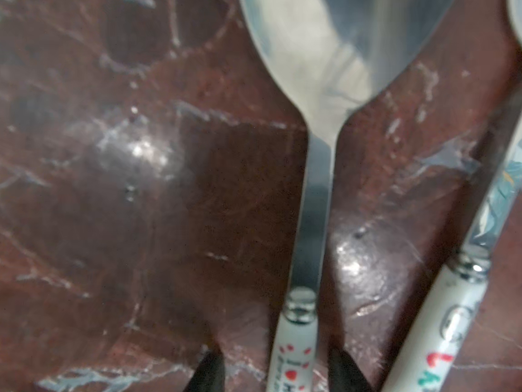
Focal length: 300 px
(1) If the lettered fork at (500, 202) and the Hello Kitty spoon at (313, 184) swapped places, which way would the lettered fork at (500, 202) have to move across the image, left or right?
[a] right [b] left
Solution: [b] left
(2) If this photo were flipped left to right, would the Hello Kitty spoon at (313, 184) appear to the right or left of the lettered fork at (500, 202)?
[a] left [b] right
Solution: [b] right
